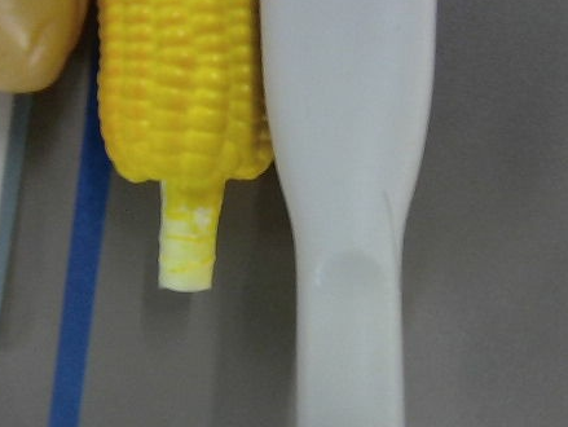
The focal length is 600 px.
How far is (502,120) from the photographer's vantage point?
0.178 m

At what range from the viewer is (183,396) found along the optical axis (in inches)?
7.60

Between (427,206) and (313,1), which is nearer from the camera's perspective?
(313,1)

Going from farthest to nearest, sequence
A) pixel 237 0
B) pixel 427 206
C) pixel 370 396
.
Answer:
pixel 427 206, pixel 237 0, pixel 370 396

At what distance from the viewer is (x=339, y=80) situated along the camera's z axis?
5.13 inches

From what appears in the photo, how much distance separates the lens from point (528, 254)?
0.605ft

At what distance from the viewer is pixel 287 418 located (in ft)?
0.637

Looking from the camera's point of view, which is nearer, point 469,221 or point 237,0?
point 237,0

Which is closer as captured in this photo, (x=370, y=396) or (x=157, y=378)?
(x=370, y=396)

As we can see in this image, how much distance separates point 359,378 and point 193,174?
0.066m

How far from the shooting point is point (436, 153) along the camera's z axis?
18.0 cm

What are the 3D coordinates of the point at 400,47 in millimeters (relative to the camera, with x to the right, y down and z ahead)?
(25, -36, 130)

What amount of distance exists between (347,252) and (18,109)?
11.5 cm

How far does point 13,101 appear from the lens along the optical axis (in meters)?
0.181

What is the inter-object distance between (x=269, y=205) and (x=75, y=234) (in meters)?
0.061

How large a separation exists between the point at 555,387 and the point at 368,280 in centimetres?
10.3

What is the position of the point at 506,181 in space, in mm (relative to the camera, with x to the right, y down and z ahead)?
(68, -10, 181)

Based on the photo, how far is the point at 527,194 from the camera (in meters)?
0.181

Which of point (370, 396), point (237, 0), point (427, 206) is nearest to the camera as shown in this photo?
point (370, 396)

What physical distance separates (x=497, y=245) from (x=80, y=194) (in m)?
0.130

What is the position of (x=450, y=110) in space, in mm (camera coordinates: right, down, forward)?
(50, -31, 178)

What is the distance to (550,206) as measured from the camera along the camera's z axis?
182mm

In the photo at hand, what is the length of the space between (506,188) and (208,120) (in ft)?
0.307
